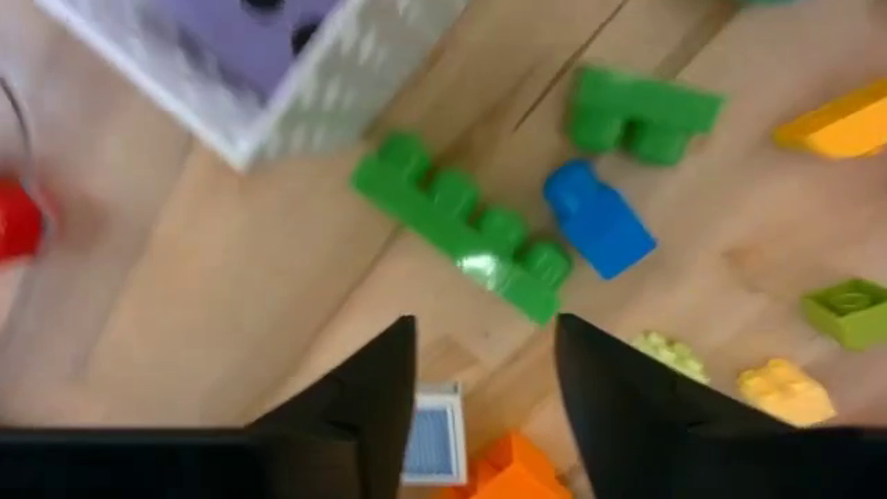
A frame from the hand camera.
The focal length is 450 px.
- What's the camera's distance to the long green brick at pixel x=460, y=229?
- About 225 mm.
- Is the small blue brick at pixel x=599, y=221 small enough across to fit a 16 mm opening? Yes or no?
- No.
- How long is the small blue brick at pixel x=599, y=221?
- About 60 mm.
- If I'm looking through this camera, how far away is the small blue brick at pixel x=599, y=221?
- About 219 mm.
